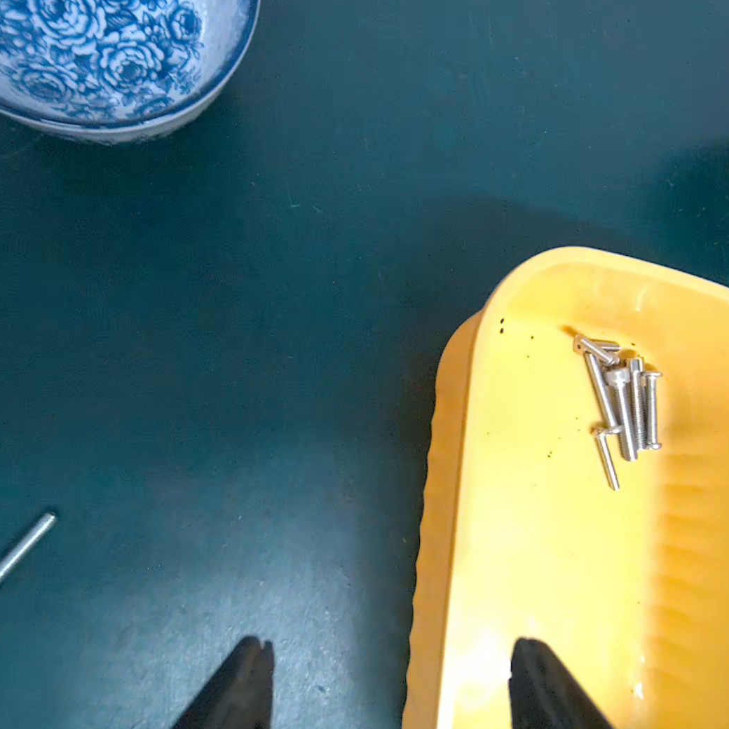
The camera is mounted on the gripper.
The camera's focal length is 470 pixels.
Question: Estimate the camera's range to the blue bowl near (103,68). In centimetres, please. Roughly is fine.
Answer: 18 cm.

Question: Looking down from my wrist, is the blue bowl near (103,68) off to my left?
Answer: yes

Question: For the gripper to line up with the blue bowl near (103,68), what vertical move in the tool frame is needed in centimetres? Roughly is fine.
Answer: Go 11 cm up.

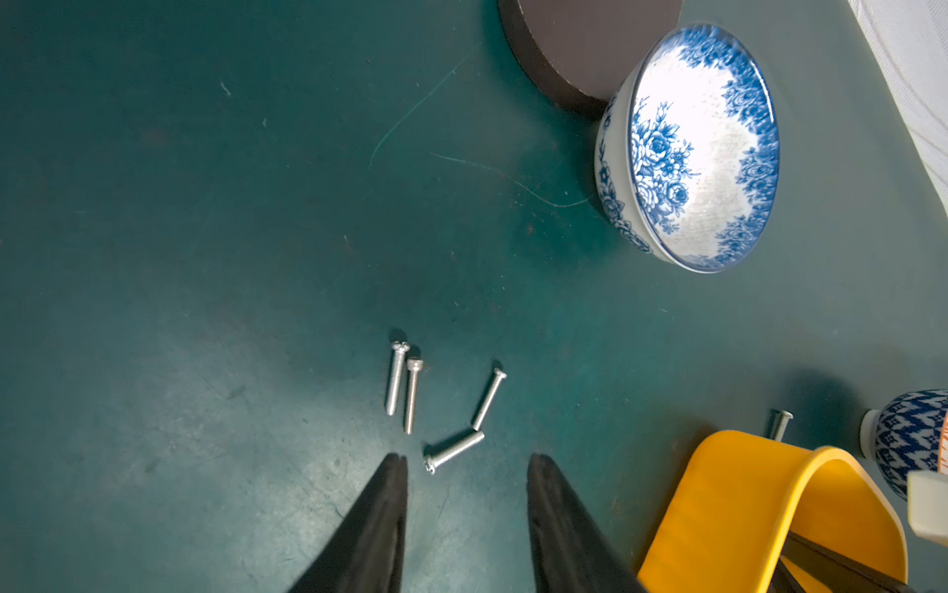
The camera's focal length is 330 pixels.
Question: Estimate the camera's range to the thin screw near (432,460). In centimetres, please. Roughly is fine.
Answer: 17 cm.

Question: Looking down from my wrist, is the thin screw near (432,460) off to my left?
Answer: yes

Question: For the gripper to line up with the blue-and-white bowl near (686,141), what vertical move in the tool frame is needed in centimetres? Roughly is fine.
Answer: Go 7 cm up.

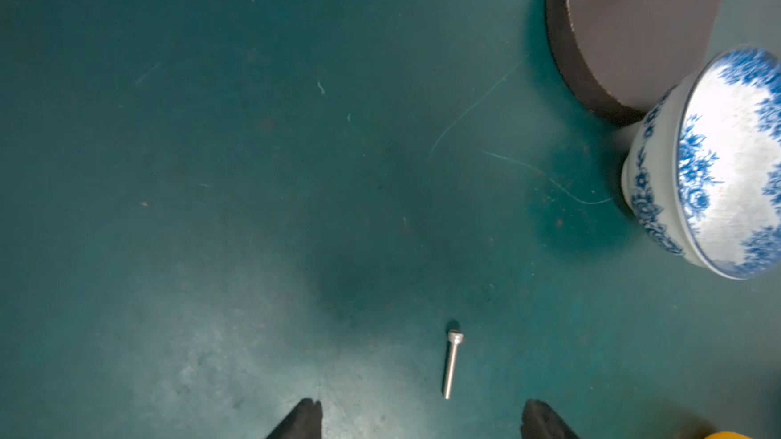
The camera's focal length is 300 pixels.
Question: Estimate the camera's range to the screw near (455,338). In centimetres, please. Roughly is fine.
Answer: 16 cm.

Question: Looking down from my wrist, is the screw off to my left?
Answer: no

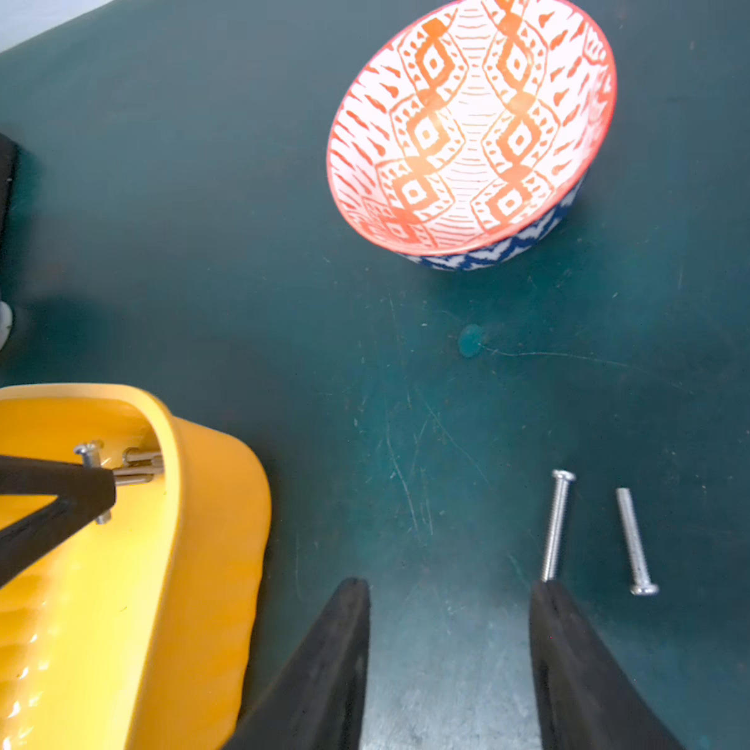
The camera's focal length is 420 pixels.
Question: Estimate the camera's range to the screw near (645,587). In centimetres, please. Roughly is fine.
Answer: 15 cm.

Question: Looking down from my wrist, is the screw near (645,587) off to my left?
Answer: no

